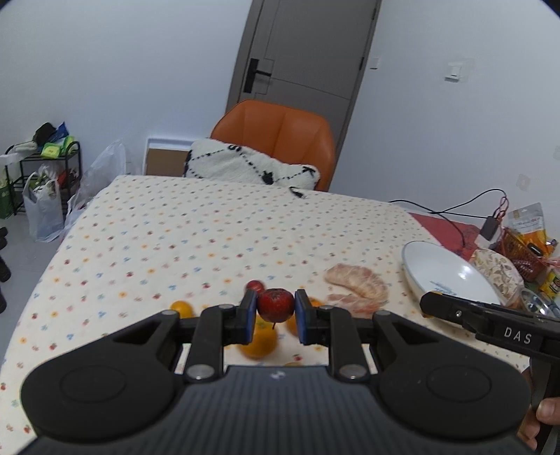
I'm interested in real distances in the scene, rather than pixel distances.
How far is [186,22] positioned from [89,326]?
1.737 m

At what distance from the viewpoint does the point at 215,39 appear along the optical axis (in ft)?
4.137

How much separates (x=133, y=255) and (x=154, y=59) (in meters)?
1.576

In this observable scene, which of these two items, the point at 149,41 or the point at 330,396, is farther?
the point at 149,41

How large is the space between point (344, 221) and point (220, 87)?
1.409 meters

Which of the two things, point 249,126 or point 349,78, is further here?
point 349,78

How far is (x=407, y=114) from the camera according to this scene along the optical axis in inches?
47.76

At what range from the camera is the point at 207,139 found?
889mm

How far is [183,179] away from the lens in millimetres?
506

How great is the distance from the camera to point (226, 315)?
4.11 inches

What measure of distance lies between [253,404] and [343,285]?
302mm

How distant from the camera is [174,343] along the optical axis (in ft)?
0.273

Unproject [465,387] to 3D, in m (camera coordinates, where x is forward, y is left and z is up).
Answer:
(0.043, -0.046, -0.038)

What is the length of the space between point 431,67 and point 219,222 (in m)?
1.386

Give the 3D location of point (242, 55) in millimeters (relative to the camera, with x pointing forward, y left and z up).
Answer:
(1356, 219, 1128)

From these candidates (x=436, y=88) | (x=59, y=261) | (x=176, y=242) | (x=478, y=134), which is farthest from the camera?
(x=436, y=88)

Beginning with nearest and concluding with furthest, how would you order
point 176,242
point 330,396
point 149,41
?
point 330,396 < point 176,242 < point 149,41

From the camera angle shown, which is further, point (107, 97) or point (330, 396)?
point (107, 97)

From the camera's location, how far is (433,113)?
103.7cm

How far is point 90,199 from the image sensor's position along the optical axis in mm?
1339

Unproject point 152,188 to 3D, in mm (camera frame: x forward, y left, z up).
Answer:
(443, 234, 84)

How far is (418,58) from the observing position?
1.066 m

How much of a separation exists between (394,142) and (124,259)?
147.8cm
